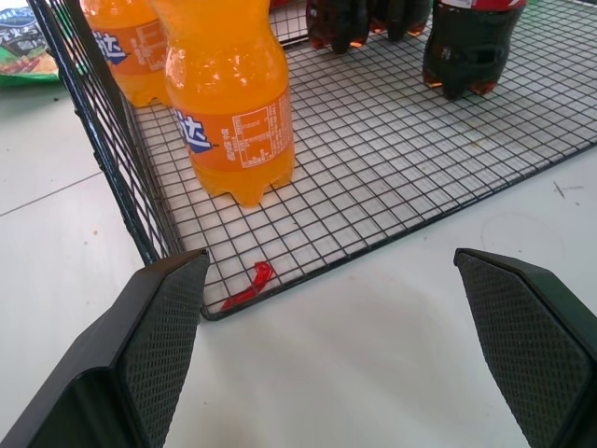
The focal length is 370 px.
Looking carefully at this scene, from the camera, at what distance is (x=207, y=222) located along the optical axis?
21.8 cm

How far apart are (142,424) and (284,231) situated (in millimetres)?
150

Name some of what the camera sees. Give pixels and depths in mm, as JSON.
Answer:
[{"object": "orange-drink bottles", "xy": [230, 104], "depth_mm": 171}]

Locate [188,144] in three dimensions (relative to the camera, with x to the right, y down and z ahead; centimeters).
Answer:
(-5.8, -4.3, 19.5)

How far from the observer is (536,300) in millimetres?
70

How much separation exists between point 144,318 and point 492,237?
0.181 meters

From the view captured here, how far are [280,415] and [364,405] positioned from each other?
3.3cm

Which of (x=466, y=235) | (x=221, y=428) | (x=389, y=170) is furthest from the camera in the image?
(x=389, y=170)

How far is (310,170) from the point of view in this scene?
24.1 cm

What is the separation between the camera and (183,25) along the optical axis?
0.490ft

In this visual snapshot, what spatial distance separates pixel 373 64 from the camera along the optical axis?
1.070 ft

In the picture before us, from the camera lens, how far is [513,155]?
23.3 cm

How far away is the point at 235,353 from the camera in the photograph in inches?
6.39

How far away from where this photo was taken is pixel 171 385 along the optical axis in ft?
0.249

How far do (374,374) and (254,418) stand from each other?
5.1cm

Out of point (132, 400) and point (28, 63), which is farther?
point (28, 63)

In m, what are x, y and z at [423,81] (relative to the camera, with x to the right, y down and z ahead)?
(0.103, -0.118, 0.300)

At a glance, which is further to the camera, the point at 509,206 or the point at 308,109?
the point at 308,109
